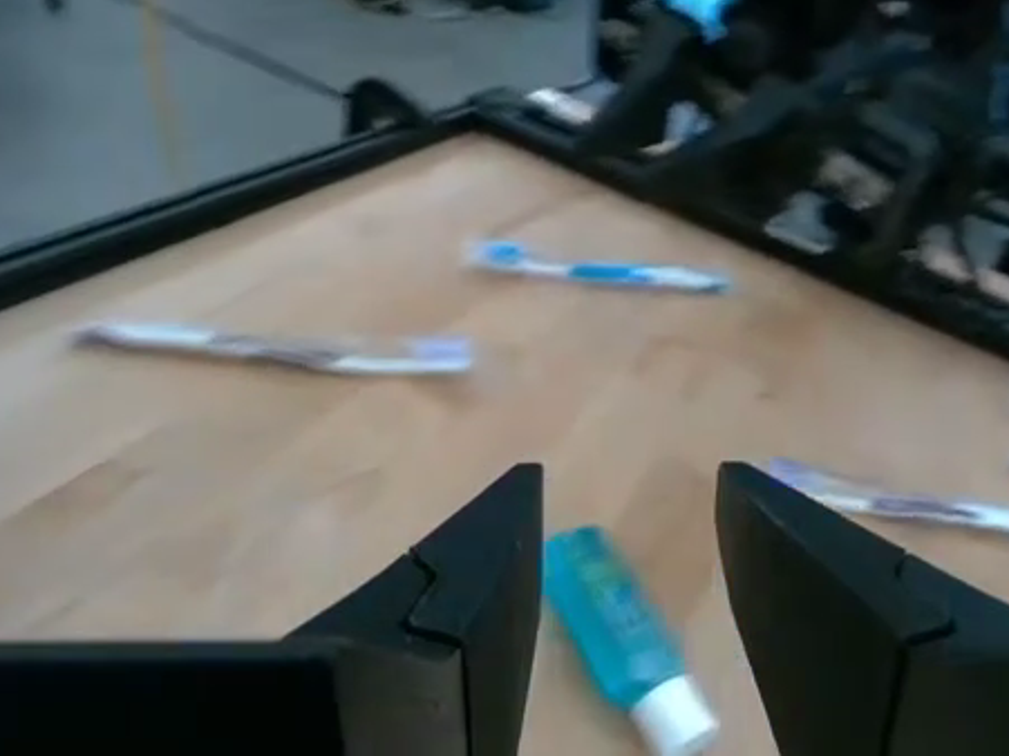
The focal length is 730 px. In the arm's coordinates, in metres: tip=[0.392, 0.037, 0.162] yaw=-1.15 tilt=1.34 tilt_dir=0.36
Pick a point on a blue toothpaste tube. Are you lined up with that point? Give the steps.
Blue toothpaste tube: pixel (618, 636)
Going straight down, the gripper lands: below the picture
Offset right in the picture ≈ 0.046 m
Offset up in the picture ≈ 0.081 m
Picture right, in the arm's axes = (cos(yaw), sin(yaw)) = (cos(-1.15), sin(-1.15)) = (0.408, -0.913)
Picture up, in the arm's axes = (-sin(yaw), cos(yaw)) = (0.913, 0.408)
Move = offset right × picture right + offset up × picture up = 0.046 × (0.408, -0.913) + 0.081 × (0.913, 0.408) = (0.093, -0.009) m
Goal = tip + move = (0.392, 0.037) + (0.093, -0.009) = (0.485, 0.028) m
Distance to move = √(0.093² + (-0.009)²) = 0.093 m
Lined up (within 0.02 m)? 0.093 ≥ 0.02, so no
